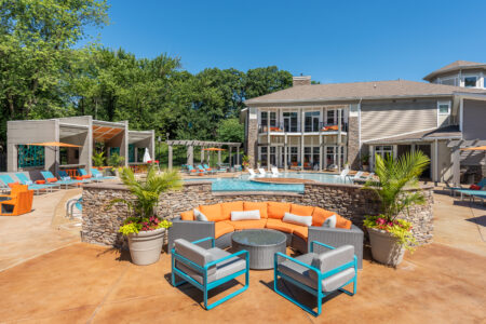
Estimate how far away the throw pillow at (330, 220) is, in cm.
492.6
